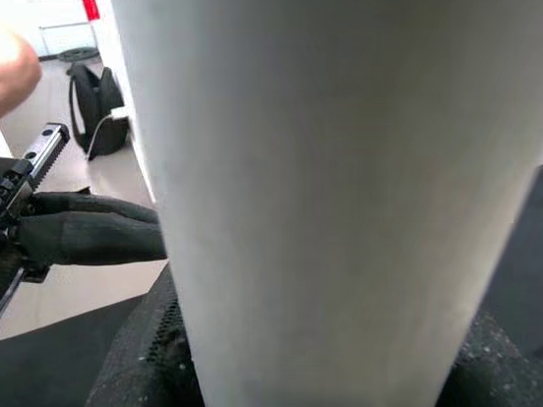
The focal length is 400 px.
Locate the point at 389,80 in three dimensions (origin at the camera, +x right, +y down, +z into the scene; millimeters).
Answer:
(12, -12, 39)

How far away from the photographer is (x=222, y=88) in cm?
4.1

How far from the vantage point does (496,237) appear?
5.3cm

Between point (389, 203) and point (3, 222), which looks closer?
point (389, 203)

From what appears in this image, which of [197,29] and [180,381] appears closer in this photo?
[197,29]

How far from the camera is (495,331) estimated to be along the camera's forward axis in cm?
6.5

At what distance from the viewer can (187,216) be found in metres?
0.051

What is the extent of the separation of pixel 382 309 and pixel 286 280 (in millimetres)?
14

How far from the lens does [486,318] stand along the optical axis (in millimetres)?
67

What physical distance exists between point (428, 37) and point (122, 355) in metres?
0.059

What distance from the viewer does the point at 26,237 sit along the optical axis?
20.4 cm

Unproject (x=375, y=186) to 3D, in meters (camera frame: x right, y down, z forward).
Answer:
(0.012, -0.002, 0.044)

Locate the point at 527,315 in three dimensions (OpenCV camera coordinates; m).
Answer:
(0.176, 0.077, 0.277)

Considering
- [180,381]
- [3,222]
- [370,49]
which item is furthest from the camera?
[3,222]

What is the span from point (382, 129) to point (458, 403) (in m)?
0.046

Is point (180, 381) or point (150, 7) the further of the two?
point (180, 381)

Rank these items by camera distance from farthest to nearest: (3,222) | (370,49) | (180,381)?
(3,222)
(180,381)
(370,49)

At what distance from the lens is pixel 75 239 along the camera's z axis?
0.652 feet

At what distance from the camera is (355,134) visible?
0.042 metres

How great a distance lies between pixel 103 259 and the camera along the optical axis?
0.201m

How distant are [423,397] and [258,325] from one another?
1.10 inches

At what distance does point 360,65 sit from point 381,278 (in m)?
0.027
